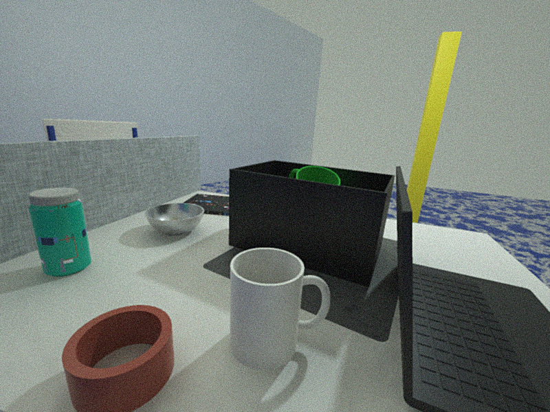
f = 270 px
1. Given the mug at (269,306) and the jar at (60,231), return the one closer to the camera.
Of the mug at (269,306) and the jar at (60,231), the lower depth value goes to the mug.
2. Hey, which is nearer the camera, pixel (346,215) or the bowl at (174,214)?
Pixel (346,215) and the bowl at (174,214) differ in depth, and the closer of them is pixel (346,215).
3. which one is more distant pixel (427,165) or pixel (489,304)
Between pixel (427,165) and pixel (489,304), the greater distance from the camera belongs to pixel (427,165).
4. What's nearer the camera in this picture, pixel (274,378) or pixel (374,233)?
Of pixel (274,378) and pixel (374,233), the shallower in depth is pixel (274,378).
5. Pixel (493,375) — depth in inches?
The picture puts pixel (493,375) at a depth of 11.5 in.
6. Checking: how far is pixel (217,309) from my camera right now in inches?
The camera is separated from pixel (217,309) by 15.3 in.
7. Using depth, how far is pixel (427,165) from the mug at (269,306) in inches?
Measured point to point, pixel (427,165) and the mug at (269,306) are 87.4 in apart.
